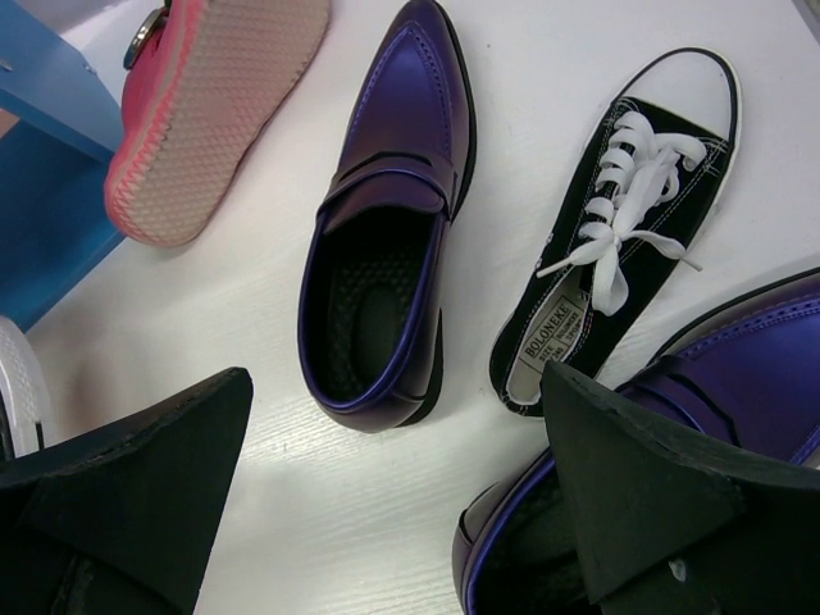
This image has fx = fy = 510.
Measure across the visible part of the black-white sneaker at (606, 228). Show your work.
Real size: about 7.5 cm
Endpoints: (562, 208), (677, 261)
Apparent size = sqrt((677 - 562)^2 + (261 - 208)^2) = 127 px
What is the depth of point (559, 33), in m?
0.37
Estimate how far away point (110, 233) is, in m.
0.43
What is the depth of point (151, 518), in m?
0.09
